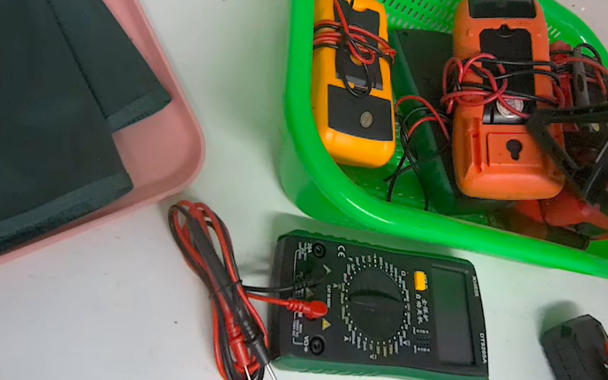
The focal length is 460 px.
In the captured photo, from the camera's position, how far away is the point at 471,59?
353 millimetres

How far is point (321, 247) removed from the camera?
0.305m

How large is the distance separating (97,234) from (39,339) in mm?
56

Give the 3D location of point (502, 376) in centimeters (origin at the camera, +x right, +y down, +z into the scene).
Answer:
(16.3, 14.2, 36.9)

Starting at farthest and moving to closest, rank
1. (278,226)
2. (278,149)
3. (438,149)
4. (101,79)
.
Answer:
1. (438,149)
2. (278,149)
3. (278,226)
4. (101,79)

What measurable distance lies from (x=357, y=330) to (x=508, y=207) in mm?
182

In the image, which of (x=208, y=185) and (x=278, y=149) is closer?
(x=208, y=185)

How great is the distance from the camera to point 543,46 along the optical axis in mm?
357

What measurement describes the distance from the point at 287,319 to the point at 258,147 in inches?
4.77

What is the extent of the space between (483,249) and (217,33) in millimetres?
244

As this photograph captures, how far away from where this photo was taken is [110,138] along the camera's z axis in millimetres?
277

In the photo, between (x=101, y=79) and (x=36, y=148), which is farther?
(x=101, y=79)

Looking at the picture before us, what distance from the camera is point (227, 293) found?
0.269m

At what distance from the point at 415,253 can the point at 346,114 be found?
0.355 ft

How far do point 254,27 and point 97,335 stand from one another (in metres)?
0.239

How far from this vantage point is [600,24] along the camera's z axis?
555mm

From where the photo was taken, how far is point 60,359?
0.247m

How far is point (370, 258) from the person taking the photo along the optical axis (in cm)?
31.8

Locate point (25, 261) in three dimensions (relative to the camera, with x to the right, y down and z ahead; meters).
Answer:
(-0.141, 0.034, 0.254)

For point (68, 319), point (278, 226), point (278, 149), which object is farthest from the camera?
point (278, 149)

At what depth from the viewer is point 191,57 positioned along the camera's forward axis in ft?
1.122

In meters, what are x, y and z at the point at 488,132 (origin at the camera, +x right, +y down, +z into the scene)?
(0.138, -0.041, 0.331)

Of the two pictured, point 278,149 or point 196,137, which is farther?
point 278,149
